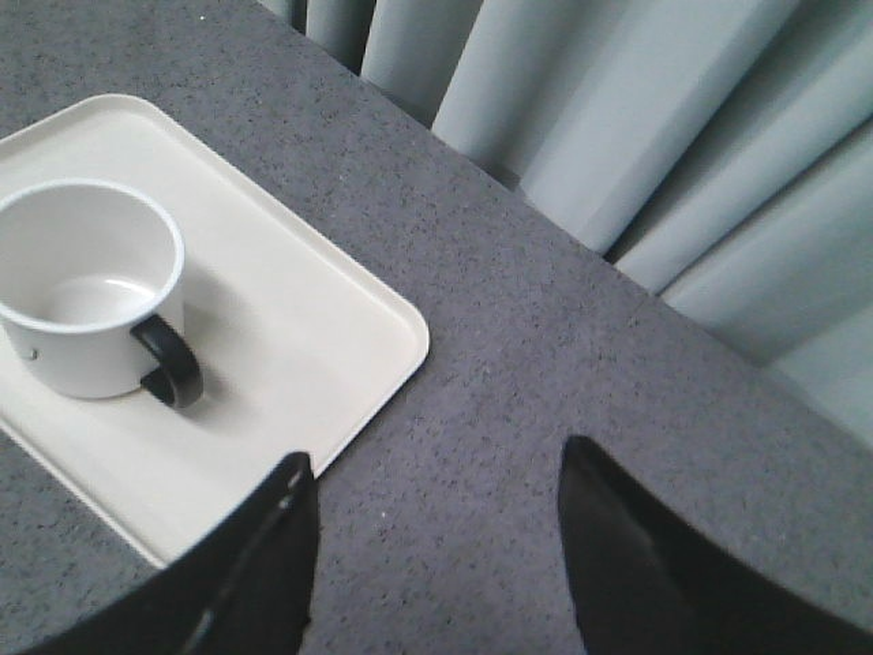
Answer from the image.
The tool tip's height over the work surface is 271 mm.
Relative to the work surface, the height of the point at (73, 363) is 55 mm.
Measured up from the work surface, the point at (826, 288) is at 79 mm.
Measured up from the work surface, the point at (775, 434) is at 0 mm.
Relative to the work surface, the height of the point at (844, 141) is 177 mm.
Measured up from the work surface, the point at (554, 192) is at 17 mm.
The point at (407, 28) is 61 mm above the work surface.
